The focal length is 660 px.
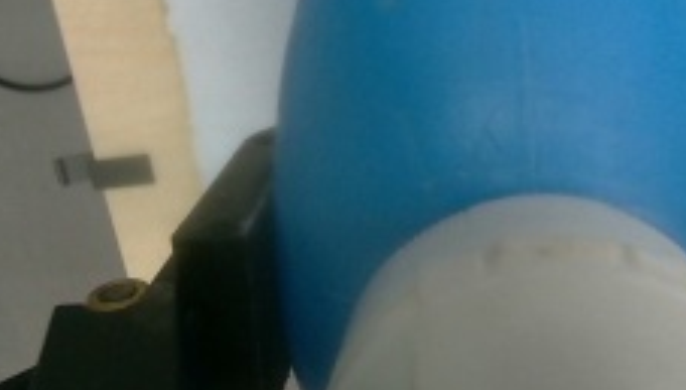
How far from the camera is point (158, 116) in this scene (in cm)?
43.5

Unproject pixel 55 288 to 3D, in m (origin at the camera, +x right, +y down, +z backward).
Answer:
(-0.487, 0.158, -1.206)

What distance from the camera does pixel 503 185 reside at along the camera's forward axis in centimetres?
6.6

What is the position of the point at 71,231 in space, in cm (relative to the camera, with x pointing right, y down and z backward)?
(-44.9, 5.8, -116.4)

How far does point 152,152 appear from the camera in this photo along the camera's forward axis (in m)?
0.445

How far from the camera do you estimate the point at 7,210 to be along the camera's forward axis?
1.169m

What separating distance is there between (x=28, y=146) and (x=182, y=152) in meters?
0.795

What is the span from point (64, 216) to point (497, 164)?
119.0cm

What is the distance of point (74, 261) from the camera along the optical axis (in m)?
1.182

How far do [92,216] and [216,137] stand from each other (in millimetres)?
797

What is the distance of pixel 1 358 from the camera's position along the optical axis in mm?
1270

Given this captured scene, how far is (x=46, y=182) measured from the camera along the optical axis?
1.142 metres

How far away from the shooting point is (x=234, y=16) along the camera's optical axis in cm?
40.2

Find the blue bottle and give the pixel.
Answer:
(518, 74)
